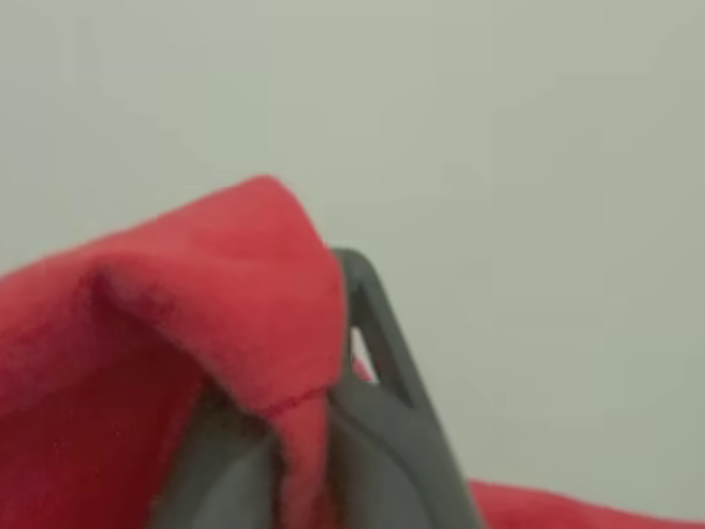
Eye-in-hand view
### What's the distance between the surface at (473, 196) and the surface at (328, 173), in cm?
10.8

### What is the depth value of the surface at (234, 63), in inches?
19.3

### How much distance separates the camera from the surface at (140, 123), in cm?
48.1

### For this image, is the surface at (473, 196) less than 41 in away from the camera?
Yes

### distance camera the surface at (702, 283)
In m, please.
0.699

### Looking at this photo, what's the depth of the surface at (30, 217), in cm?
47.3

